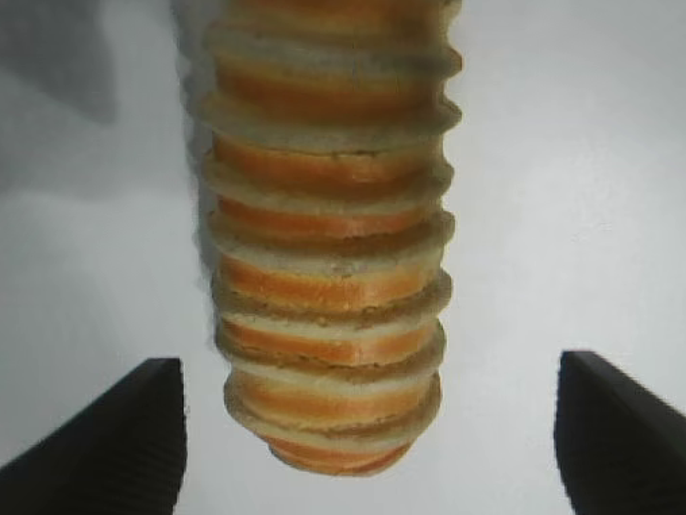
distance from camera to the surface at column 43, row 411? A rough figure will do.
9 inches
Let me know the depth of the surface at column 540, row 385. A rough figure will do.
9 inches
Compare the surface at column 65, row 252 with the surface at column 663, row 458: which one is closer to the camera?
The surface at column 663, row 458
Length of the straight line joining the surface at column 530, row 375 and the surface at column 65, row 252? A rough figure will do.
6 inches
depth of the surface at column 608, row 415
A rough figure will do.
4 inches
